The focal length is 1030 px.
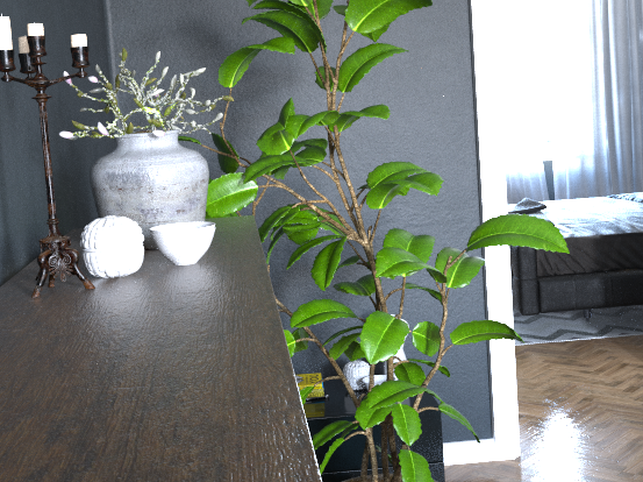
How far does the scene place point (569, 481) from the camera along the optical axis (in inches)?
151

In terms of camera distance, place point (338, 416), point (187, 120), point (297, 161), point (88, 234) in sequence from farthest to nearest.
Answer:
point (187, 120), point (338, 416), point (297, 161), point (88, 234)

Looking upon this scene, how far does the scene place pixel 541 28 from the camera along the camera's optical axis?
8921mm

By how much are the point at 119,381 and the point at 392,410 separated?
71.7 inches

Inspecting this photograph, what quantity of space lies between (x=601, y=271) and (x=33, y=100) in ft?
14.4

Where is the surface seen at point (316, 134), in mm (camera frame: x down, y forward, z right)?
(-402, 3883, -18)

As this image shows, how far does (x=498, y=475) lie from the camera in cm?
392

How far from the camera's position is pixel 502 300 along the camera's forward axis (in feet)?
13.1

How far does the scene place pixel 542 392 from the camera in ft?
16.1

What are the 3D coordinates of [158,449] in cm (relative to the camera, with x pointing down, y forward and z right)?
(17, 85, -13)

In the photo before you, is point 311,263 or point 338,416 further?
point 311,263

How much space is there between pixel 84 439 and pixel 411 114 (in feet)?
10.3

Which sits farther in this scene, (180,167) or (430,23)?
(430,23)

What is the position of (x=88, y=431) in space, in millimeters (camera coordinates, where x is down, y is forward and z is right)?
(167, 907, -204)

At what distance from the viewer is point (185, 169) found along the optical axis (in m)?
2.03

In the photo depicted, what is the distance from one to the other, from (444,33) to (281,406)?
3.12 metres

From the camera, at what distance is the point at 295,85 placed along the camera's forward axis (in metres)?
3.85

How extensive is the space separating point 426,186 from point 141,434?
186cm

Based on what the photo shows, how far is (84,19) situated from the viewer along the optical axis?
10.4 feet

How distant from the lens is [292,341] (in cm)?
292

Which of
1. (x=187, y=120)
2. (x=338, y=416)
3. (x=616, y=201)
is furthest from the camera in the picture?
(x=616, y=201)

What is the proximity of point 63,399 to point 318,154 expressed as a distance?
197 cm

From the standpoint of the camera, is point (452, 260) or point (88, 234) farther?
point (452, 260)
